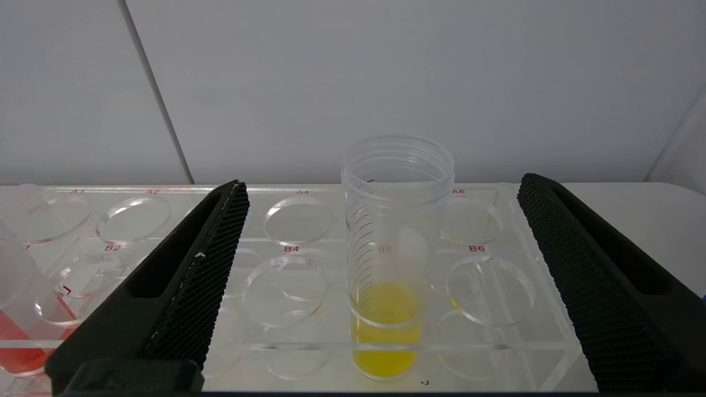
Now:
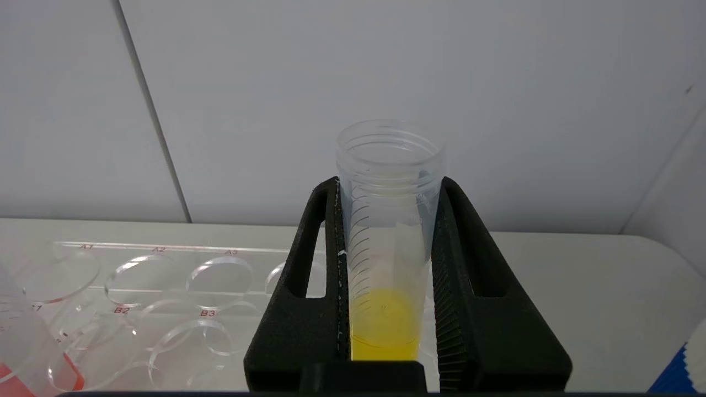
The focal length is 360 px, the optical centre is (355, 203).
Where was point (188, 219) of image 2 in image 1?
[191, 180]
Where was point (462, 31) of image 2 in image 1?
out of view
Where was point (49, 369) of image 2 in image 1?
[37, 305]
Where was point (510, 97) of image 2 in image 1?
[521, 30]
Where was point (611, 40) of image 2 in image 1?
out of view
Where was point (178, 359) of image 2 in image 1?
hidden
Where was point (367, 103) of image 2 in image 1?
[367, 43]
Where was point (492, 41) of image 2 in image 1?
out of view
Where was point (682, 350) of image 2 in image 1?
out of view
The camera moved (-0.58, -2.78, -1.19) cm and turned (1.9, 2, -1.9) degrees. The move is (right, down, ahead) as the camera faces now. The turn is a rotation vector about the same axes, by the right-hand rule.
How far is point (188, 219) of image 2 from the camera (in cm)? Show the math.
Same point in image 1: (191, 180)
Lens distortion: small
Corrected for the turn = (191, 180) rotated by (-1.9, -2, 1.9) degrees = (177, 186)
Disparity in y = 186 − 219 = -33 px
Pixels from centre = 186 − 203 = -17 px
Depth = (focal length × move down − pixels from centre × move ahead) / disparity = (360 × (-2.78) − (-17) × (-1.19)) / (-33) = (-1000.8 − 20.23) / (-33) = -1021.03 / (-33) = 30.9 cm
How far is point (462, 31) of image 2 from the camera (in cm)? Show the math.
Same point in image 1: out of view, so can't triangulate
Depth by eye ≈ 22.7 cm
